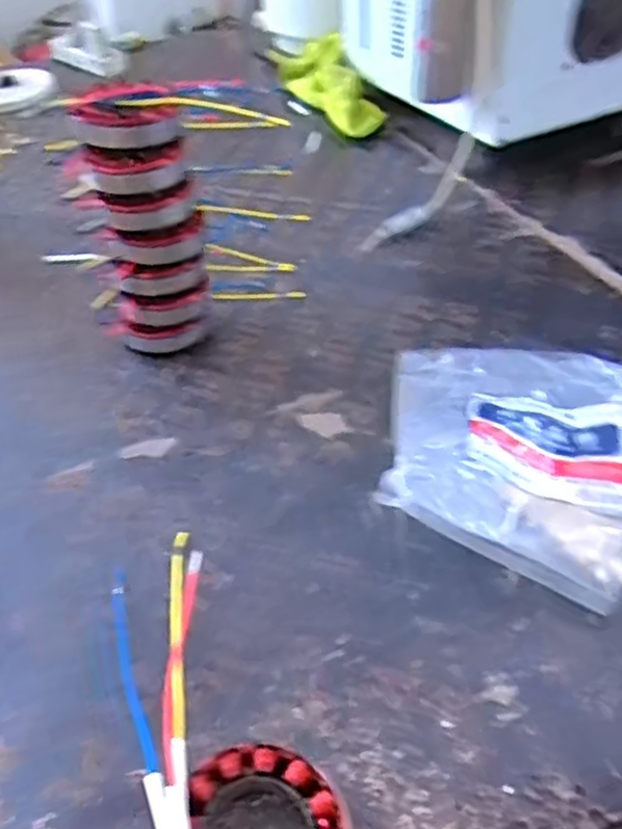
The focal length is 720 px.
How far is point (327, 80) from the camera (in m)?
1.063
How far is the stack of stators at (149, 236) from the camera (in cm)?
63.4
